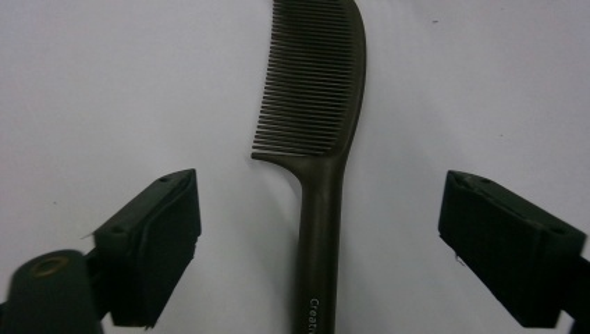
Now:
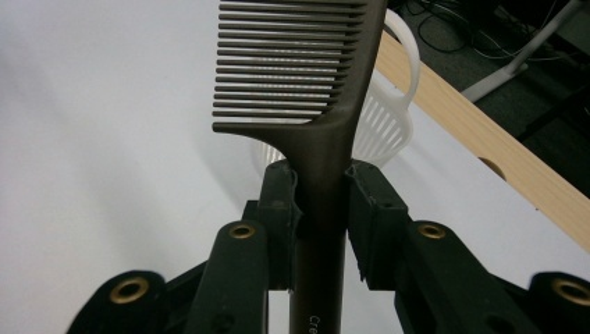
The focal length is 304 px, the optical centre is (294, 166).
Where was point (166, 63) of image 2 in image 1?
out of view
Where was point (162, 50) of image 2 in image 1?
out of view
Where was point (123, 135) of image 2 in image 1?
out of view
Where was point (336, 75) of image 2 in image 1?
moved
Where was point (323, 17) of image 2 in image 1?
moved
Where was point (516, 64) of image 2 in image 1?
out of view
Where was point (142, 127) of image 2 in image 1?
out of view
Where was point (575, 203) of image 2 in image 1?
out of view
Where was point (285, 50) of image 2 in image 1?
moved
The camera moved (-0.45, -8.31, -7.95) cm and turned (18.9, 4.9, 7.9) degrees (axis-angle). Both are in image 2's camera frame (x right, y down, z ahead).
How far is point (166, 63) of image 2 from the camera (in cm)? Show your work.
In image 1: out of view, so can't triangulate
Depth by eye: about 34.5 cm
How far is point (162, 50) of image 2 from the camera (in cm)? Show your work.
In image 1: out of view, so can't triangulate
Depth by eye: about 35.4 cm
